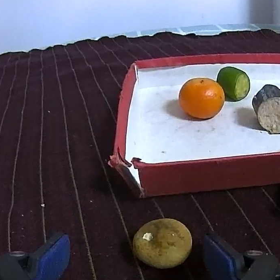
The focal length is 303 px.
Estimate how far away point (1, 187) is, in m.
0.23
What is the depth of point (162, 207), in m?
0.19
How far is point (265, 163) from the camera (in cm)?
17.7
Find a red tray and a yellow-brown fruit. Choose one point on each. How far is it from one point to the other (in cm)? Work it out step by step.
Red tray: at (260, 168), depth: about 17.9 cm
Yellow-brown fruit: at (162, 243), depth: about 14.7 cm
Gap in the image plane: about 7.5 cm
Depth gap = 17.9 - 14.7 = 3.2 cm
Total distance = sqrt(gap in the image plane^2 + depth gap^2) = sqrt(7.5^2 + 3.2^2) = 8.2 cm
